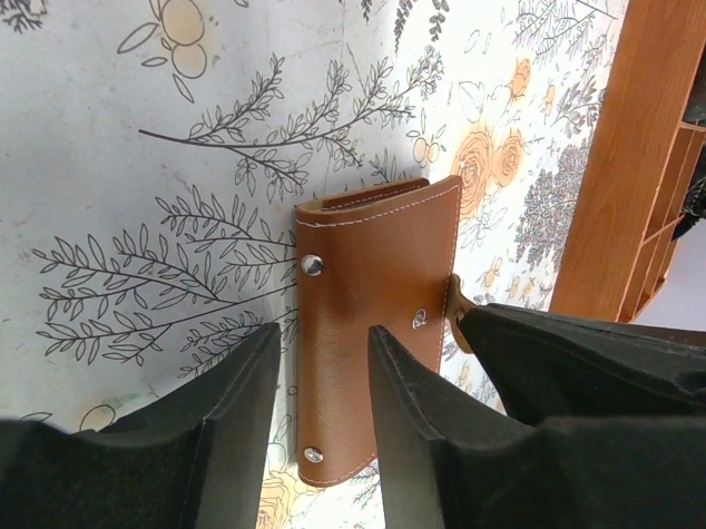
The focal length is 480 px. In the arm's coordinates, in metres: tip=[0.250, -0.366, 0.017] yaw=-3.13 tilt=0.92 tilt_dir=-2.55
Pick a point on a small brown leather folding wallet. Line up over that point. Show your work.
Small brown leather folding wallet: pixel (378, 233)
Spot straight below the gripper: (317, 330)
Gap right in the picture ≈ 0.020 m
Gap up in the picture ≈ 0.029 m
Picture right, in the arm's axes = (cos(yaw), sin(yaw)) = (cos(-3.13), sin(-3.13)) = (-1.000, -0.012)
Picture up, in the arm's axes = (-sin(yaw), cos(yaw)) = (0.012, -1.000)
Move = gap right · picture right + gap up · picture up = 0.020 · (-1.000, -0.012) + 0.029 · (0.012, -1.000) = (-0.020, -0.029) m
Goal = tip + move = (0.250, -0.366) + (-0.020, -0.029) = (0.230, -0.395) m
Distance to move = √((-0.020)² + (-0.029)²) = 0.035 m
Lined up before the move (within 0.02 m)? 0.035 ≥ 0.02, so no
